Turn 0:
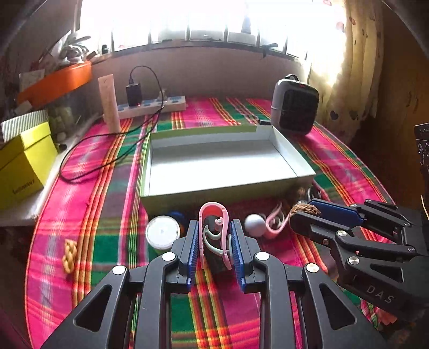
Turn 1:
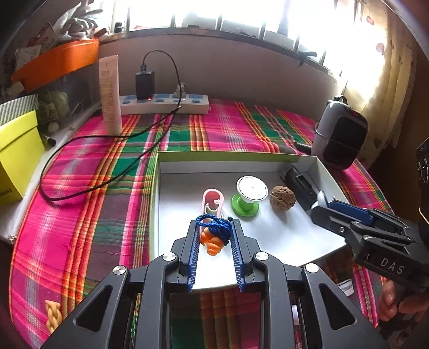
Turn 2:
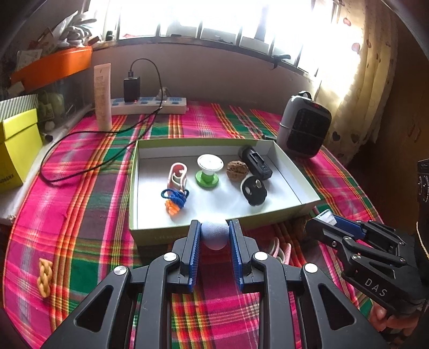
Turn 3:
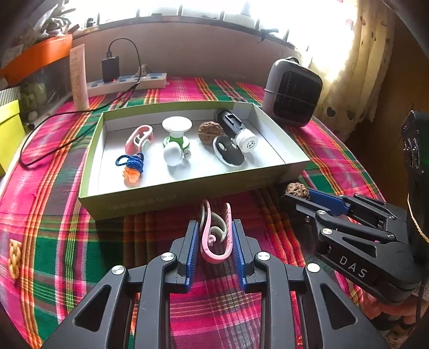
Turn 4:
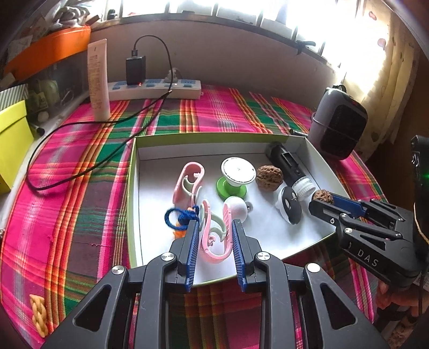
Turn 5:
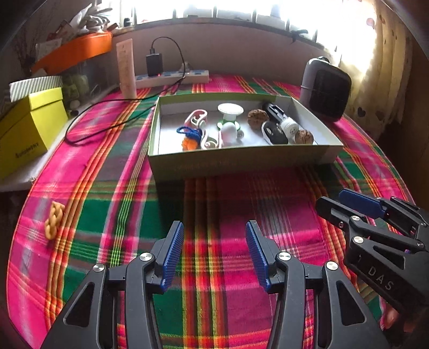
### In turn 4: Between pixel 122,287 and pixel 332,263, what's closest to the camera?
The nearer one is pixel 122,287.

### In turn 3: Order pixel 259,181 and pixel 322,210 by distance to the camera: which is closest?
Pixel 322,210 is closer to the camera.

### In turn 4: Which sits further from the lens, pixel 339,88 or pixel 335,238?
Pixel 339,88, it's more distant.

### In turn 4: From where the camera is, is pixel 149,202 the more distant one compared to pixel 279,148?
nope

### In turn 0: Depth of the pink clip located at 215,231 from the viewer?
The camera is 4.8 inches from the pink clip located at 215,231.

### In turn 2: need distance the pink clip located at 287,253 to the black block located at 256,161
Straight line: 5.8 inches.

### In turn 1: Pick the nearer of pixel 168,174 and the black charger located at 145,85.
Looks like pixel 168,174.

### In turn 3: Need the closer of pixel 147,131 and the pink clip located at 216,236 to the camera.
It's the pink clip located at 216,236.

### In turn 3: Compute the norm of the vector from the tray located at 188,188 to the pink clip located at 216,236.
About 1.7 inches.

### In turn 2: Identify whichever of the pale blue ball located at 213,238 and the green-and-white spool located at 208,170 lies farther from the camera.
It would be the green-and-white spool.

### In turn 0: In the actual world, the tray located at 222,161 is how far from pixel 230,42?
I'd say 20.4 inches.

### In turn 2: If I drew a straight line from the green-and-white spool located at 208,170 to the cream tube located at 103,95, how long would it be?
approx 10.4 inches

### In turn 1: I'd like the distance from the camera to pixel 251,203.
Roughly 7.0 inches.

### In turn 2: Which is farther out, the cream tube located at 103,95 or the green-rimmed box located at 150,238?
The cream tube, I'd say.

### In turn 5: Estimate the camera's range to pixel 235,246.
4.9 inches from the camera.

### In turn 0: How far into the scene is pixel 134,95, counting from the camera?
15.4 inches.

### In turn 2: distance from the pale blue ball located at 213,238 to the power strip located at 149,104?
Around 15.0 inches.

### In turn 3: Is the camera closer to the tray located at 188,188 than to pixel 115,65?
yep

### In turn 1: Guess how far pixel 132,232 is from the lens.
Looks like 5.8 inches.

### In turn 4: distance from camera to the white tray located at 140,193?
It's about 6.1 inches away.

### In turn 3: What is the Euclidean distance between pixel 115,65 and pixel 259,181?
approx 17.0 inches

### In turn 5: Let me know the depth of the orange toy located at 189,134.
Looks like 7.1 inches.

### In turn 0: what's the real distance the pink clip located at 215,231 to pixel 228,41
~26.1 inches

